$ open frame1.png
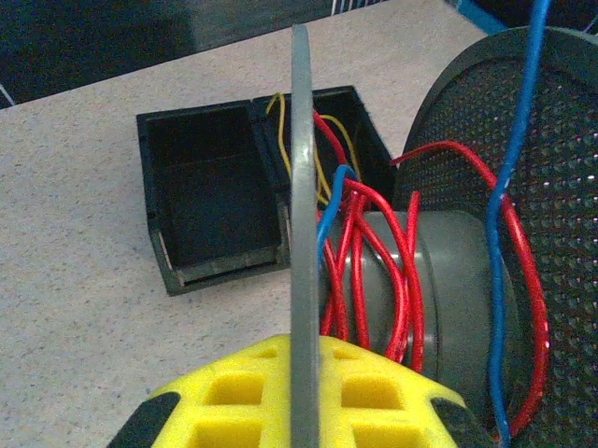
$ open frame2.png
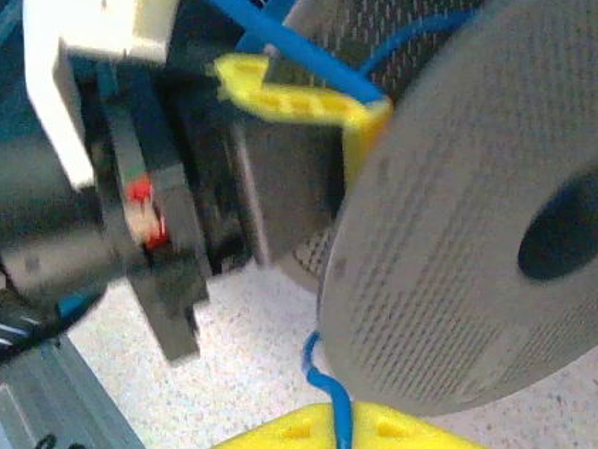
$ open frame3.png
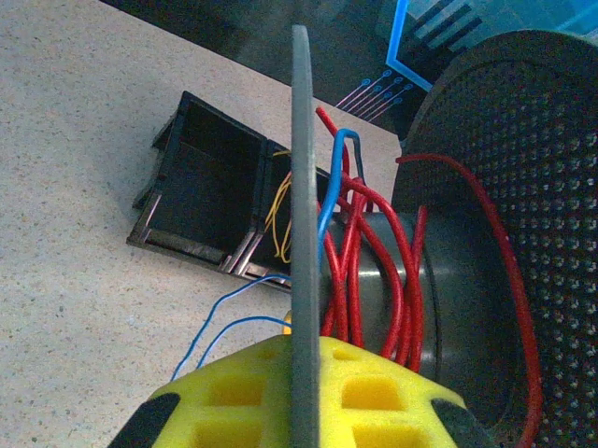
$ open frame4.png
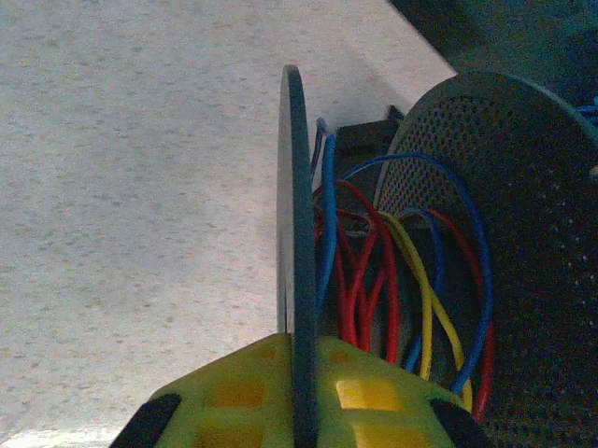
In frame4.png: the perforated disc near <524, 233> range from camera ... 9.5 centimeters
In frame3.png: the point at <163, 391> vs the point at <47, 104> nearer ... the point at <163, 391>
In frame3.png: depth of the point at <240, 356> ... 7.8 centimeters
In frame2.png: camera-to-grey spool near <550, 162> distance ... 15.4 centimeters
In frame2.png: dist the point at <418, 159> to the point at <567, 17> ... 4.7 centimeters
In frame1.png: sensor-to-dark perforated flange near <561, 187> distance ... 8.9 centimeters
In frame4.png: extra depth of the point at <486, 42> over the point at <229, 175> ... 13.6 centimeters
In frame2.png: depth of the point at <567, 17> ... 12.4 centimeters
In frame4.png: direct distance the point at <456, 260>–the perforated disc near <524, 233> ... 3.2 centimeters
